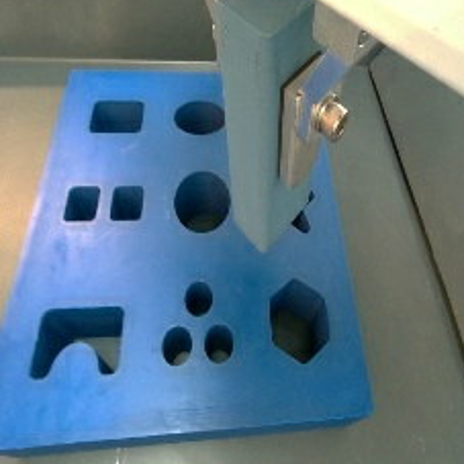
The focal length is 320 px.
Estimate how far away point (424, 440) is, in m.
0.237
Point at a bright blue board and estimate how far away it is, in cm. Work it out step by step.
Pixel: (115, 246)
Edge pixels: (19, 266), (343, 237)
Size in the image = sqrt((343 - 19)**2 + (266 - 237)**2) = 325 px
Real size ~ 22.7 cm
Depth = focal length * real size / size in the image = 320 * 22.7 / 325 = 22.4 cm
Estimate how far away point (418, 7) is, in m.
0.062
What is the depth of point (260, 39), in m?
0.107
